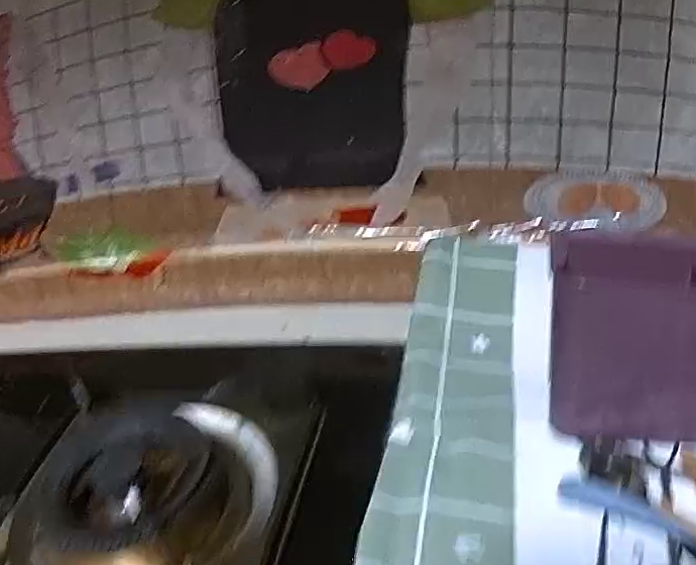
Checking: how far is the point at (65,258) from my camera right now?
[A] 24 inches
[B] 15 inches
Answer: A
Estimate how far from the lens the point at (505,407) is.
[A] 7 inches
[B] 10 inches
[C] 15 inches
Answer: C
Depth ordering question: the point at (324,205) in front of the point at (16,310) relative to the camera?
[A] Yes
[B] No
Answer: A
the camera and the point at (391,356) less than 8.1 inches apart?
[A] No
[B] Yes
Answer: A
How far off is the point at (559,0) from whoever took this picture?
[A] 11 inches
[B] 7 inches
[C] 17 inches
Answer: C
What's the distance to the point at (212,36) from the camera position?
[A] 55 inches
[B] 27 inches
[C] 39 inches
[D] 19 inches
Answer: D
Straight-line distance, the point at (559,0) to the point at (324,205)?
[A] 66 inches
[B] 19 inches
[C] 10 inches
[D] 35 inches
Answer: C
